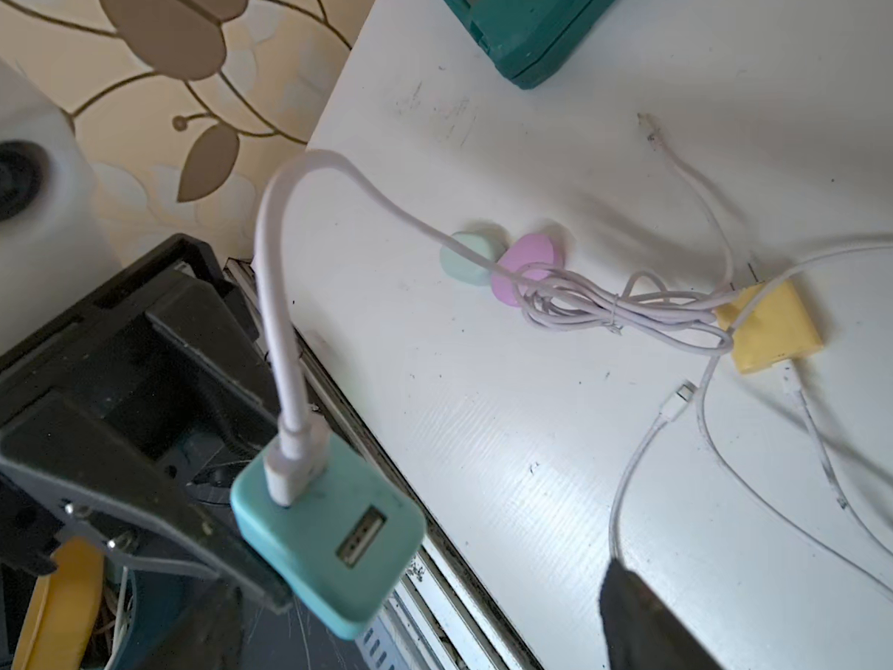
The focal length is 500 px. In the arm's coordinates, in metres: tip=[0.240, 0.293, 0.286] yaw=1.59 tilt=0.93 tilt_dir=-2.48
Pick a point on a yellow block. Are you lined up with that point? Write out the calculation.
Yellow block: pixel (771, 327)
Going straight down, the gripper lands at: (699, 501)
Offset right in the image ≈ 0.049 m
Offset up in the image ≈ 0.091 m
Image right, in the arm's axes = (cos(yaw), sin(yaw)) = (cos(1.59), sin(1.59)) = (-0.019, 1.000)
Image up, in the arm's axes = (-sin(yaw), cos(yaw)) = (-1.000, -0.019)
Move = offset right × image right + offset up × image up = 0.049 × (-0.019, 1.000) + 0.091 × (-1.000, -0.019) = (-0.092, 0.047) m
New position = tip + move = (0.240, 0.293) + (-0.092, 0.047) = (0.148, 0.340) m
Length of the move = √((-0.092)² + 0.047²) = 0.103 m
Lined up (within 0.02 m)? 0.103 ≥ 0.02, so no
